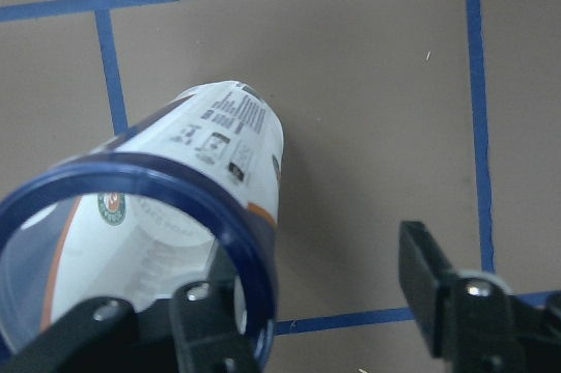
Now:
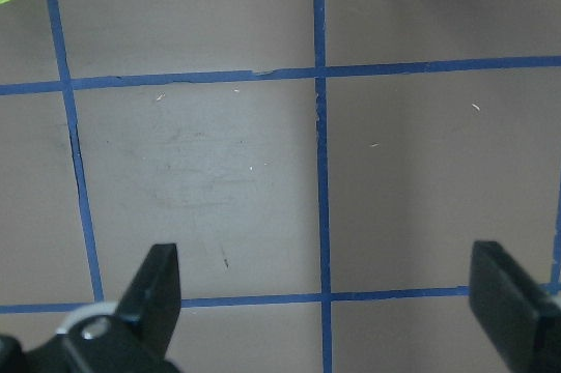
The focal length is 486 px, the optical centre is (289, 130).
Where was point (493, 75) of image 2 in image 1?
[381, 332]
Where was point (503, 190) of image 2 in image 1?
out of view
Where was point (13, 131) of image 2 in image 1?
out of view
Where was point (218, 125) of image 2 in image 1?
out of view
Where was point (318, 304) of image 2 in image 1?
out of view
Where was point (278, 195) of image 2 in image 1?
out of view
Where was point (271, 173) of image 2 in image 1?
out of view
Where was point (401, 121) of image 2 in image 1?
out of view
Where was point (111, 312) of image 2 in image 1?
on the gripper
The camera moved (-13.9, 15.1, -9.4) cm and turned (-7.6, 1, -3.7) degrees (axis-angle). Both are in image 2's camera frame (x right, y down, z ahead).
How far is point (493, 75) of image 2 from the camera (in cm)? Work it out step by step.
In image 1: (381, 332)
Lens distortion: small
Without the rotation = (381, 332) rotated by (7.6, -1, 3.7) degrees = (358, 264)
Shift in y = 264 - 75 = 189 px
Pixels from centre = 264 - 130 = 134 px
Depth = (focal length * move down - pixels from centre * move ahead) / shift = (486 * 15.1 - 134 * (-9.4)) / 189 = (7338.6 - (-1259.6)) / 189 = 8598.2 / 189 = 45.5 cm
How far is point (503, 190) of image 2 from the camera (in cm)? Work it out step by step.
In image 1: out of view, so can't triangulate
Depth by eye ~ 48.1 cm
